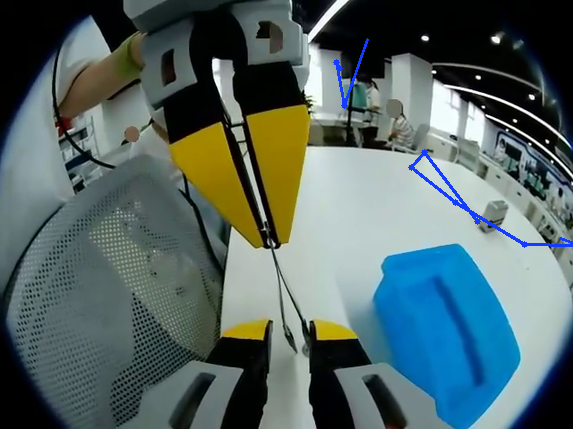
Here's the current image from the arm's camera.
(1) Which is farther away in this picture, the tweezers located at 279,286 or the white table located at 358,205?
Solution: white table
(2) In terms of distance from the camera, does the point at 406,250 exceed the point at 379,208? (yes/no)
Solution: No.
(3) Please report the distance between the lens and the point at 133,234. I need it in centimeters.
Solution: 11.6
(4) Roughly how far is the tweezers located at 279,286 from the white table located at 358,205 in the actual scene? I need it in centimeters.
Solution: 20.9
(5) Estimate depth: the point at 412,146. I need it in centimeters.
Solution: 165.0
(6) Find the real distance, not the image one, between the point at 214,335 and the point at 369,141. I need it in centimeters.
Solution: 250.3
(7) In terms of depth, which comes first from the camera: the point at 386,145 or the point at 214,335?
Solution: point at 214,335
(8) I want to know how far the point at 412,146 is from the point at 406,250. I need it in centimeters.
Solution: 212.4
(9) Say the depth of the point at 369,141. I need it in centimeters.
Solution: 203.9
